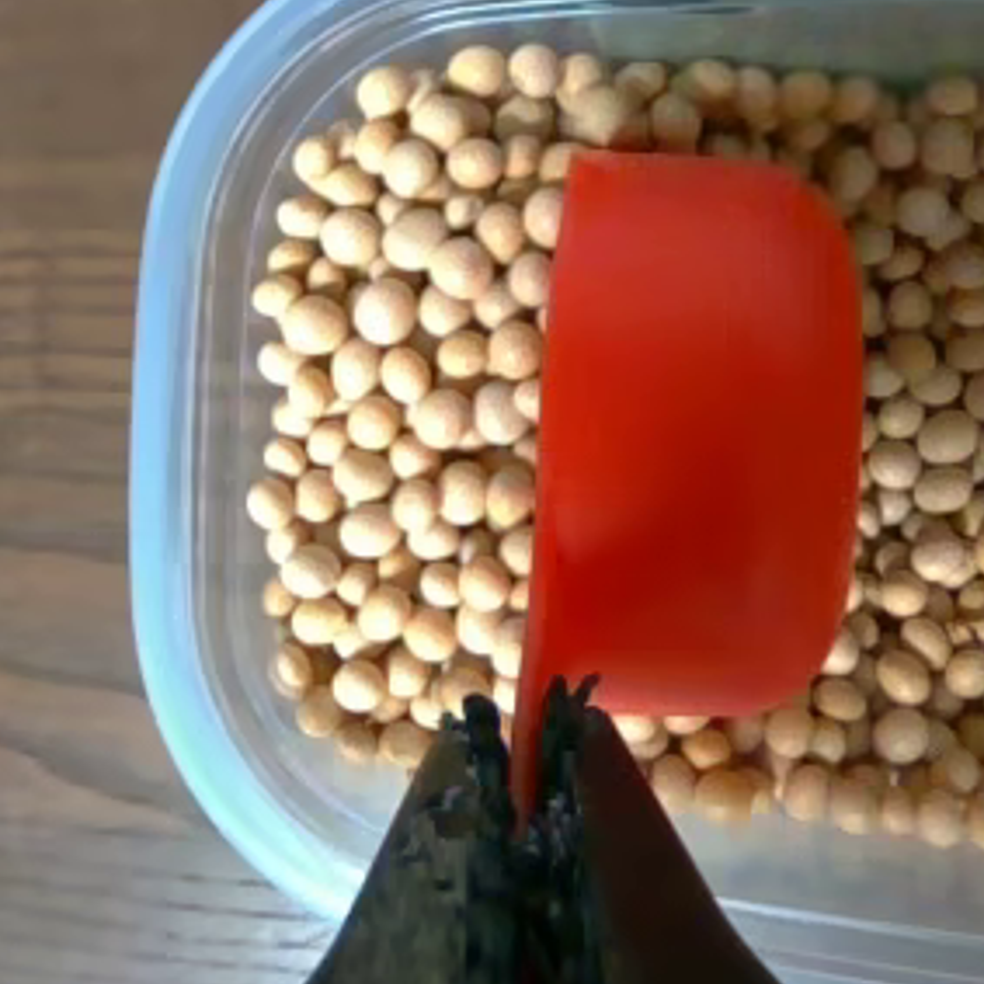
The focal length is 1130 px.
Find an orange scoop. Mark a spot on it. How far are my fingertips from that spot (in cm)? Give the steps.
Where the fingertips would meet: pixel (488, 819), depth ≈ 9.5 cm
Orange scoop: pixel (704, 335), depth ≈ 10.2 cm
Forward = object depth - fingertip depth = 10.2 - 9.5 = 0.7 cm
Right of the fingertips ≈ 2.0 cm
Down from the fingertips ≈ -4.1 cm
Distance = √(forward² + right² + down²) = √(0.7² + 2.0² + (-4.1)²) = 4.6 cm
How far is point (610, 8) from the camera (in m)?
0.13
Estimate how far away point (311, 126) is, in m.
0.13
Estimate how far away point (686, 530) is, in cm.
10.0
